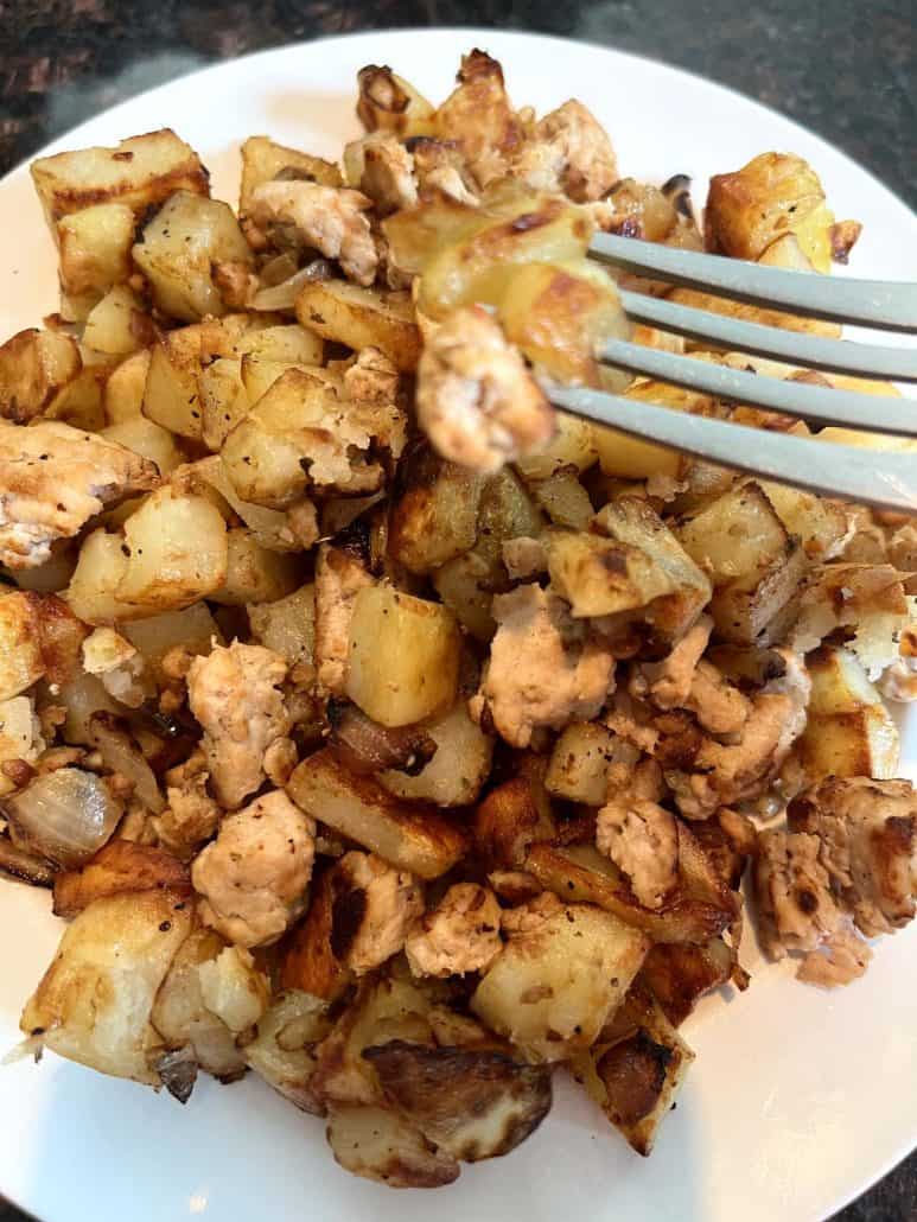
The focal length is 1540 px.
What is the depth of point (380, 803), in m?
0.234
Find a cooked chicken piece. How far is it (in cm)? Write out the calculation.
Location: (751, 749)
Edge pixels: (686, 816), (808, 679)
Size in pixels = √((808 - 686)² + (816 - 679)²) = 183 px
Real size ≈ 2.9 cm
Depth = focal length × real size / size in pixels = 1540 × 2.9 / 183 = 24.4 cm
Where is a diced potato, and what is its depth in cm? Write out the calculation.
Location: (110, 984)
Edge pixels: (74, 1060), (154, 891)
Size in pixels = √((154 - 74)² + (1060 - 891)²) = 187 px
Real size ≈ 2.8 cm
Depth = focal length × real size / size in pixels = 1540 × 2.8 / 187 = 23.1 cm
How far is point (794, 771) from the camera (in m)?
0.257
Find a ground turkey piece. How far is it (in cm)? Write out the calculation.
Location: (237, 715)
Edge pixels: (233, 809), (239, 643)
Size in pixels = √((239 - 233)² + (809 - 643)²) = 166 px
Real size ≈ 2.6 cm
Depth = focal length × real size / size in pixels = 1540 × 2.6 / 166 = 24.1 cm
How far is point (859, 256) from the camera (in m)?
0.291
